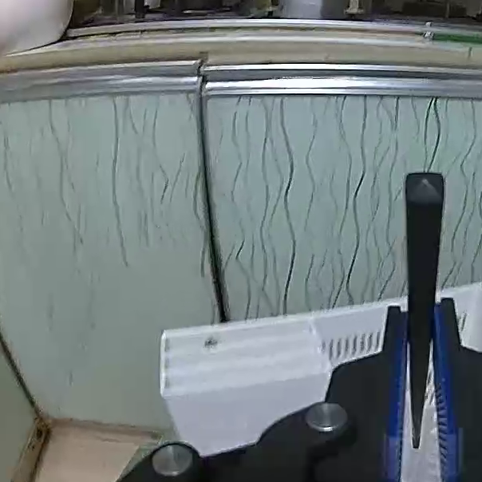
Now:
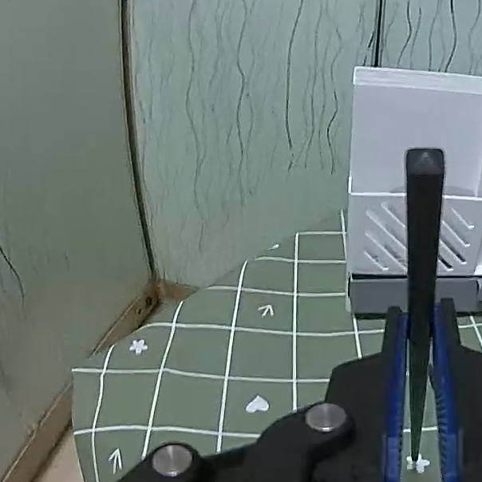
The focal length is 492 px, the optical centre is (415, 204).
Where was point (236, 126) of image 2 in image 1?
[77, 271]
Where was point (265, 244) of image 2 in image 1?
[135, 378]
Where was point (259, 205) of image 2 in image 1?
[120, 344]
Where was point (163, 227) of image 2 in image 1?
[33, 368]
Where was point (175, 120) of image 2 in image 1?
[16, 268]
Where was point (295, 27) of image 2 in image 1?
[115, 165]
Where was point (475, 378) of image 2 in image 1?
on the gripper
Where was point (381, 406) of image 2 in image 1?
on the gripper
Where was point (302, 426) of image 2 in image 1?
on the gripper
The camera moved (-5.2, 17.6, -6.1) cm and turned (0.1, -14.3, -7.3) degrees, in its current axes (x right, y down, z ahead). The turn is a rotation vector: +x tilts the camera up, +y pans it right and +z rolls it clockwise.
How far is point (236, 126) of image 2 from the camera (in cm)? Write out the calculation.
Match in image 1: (77, 271)
Lens distortion: too large to triangulate
Depth by eye ≈ 76.9 cm
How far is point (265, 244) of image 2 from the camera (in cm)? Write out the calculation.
Match in image 1: (135, 378)
Lens distortion: too large to triangulate
Depth by eye ≈ 87.0 cm
